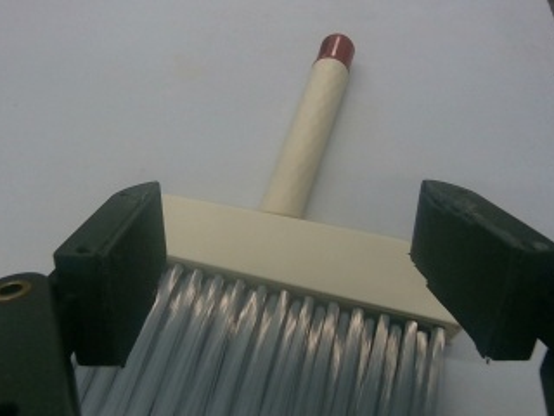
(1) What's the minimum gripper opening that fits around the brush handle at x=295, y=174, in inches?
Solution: It measures about 0.9 inches.
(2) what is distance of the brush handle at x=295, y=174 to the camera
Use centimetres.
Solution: That's 20.3 centimetres.
